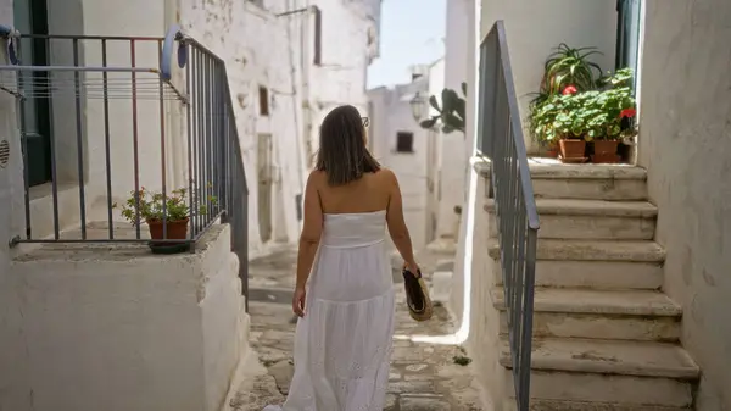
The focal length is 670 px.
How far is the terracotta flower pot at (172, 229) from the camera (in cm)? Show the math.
Edge pixels: (147, 222), (188, 221)
Actual size: about 17.9 cm
Size in pixels = sqrt((188 - 147)^2 + (222 - 221)^2) = 41 px
Distance from the camera = focal length * actual size / size in pixels = 670 * 17.9 / 41 = 292.5 cm
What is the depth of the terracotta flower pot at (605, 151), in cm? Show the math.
Edge pixels: (591, 157), (619, 157)
Actual size: about 18.2 cm
Size in pixels = 619 - 591 = 28 px
Distance from the camera = focal length * actual size / size in pixels = 670 * 18.2 / 28 = 435.5 cm
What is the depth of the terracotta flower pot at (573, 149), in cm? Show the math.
Edge pixels: (560, 150), (585, 150)
Actual size: about 17.1 cm
Size in pixels = 585 - 560 = 25 px
Distance from the camera = focal length * actual size / size in pixels = 670 * 17.1 / 25 = 458.3 cm
